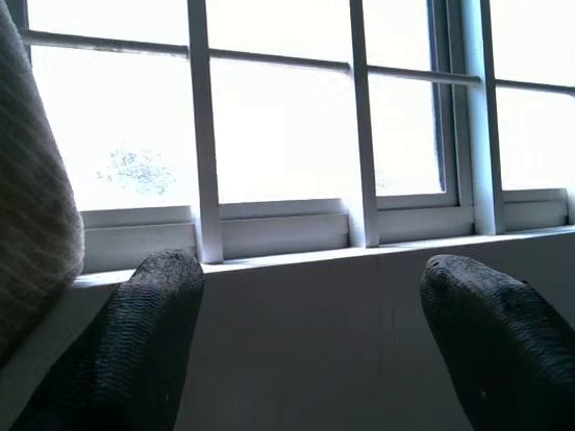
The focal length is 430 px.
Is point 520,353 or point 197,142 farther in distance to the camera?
point 197,142

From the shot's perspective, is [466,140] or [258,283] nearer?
[258,283]

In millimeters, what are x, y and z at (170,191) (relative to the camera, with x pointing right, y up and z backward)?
(-111, 23, -401)

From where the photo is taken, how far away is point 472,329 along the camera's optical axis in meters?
0.08

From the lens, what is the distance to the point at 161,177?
40.0 cm

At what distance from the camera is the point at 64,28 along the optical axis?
1.204 ft

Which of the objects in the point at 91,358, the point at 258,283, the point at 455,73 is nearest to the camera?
the point at 91,358

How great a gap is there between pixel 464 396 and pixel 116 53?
400 mm

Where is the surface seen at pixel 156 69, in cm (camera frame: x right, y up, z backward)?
(-12.2, 13.6, -39.7)

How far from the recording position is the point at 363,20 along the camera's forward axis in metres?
0.47

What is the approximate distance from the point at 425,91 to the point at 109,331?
1.781ft

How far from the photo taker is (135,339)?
0.06 metres

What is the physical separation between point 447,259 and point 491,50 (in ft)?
1.82

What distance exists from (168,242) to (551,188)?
0.56 m

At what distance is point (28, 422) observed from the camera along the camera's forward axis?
0.06 meters

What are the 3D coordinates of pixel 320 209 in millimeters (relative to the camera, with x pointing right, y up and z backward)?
(36, 6, -467)

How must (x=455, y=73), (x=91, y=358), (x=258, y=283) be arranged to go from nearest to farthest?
(x=91, y=358)
(x=258, y=283)
(x=455, y=73)

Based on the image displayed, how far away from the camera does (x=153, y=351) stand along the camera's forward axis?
6.6cm

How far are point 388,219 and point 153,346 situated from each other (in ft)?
1.50

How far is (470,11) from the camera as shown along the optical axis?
1.829 feet

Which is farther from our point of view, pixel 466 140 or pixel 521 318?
pixel 466 140

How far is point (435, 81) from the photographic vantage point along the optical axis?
0.53m
